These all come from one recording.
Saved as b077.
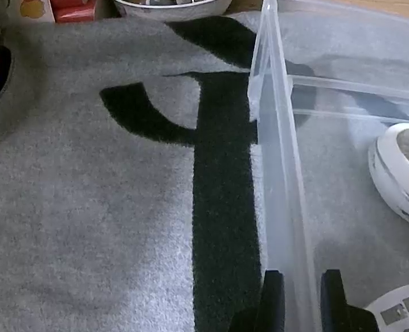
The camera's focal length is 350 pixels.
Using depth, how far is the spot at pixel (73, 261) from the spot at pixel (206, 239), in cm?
6.9 centimetres
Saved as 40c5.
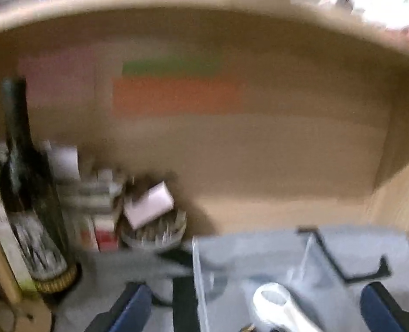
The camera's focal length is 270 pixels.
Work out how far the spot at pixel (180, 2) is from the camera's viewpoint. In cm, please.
18.3 centimetres
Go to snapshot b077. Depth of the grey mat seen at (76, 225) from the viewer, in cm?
17.4 centimetres
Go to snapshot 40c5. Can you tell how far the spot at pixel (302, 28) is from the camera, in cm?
24.0 centimetres
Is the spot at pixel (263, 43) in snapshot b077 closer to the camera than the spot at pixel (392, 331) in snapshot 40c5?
no
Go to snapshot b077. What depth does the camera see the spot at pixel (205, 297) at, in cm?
15.4 centimetres
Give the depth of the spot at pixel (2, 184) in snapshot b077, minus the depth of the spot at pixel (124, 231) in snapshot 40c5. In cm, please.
-19.9 centimetres
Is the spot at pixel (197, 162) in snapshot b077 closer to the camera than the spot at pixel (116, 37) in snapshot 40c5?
yes
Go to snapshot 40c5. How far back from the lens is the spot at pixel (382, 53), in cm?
27.3 centimetres
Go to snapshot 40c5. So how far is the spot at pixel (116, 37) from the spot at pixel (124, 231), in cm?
29.2 centimetres
